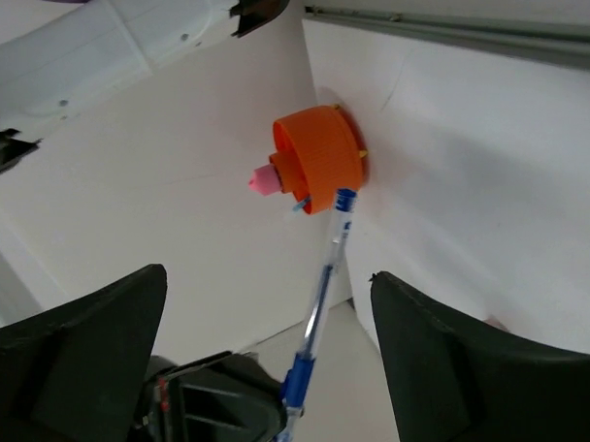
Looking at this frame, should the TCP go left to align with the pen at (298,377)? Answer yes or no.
No
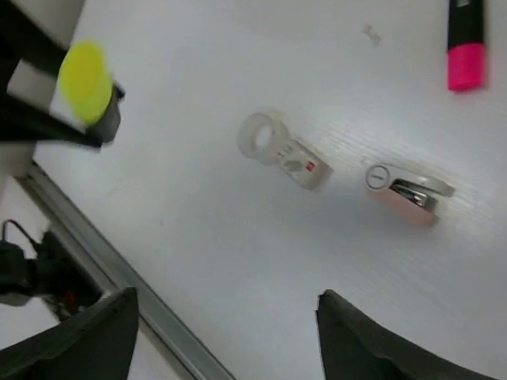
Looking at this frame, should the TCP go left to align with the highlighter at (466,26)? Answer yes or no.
No
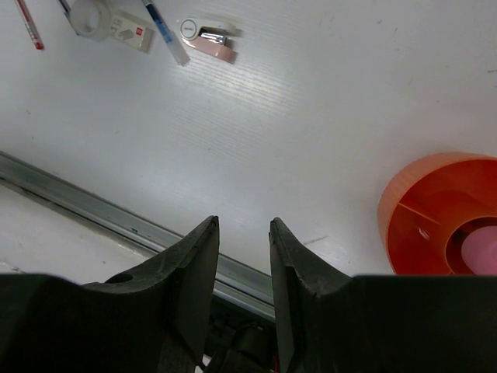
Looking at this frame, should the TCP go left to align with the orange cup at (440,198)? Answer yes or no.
No
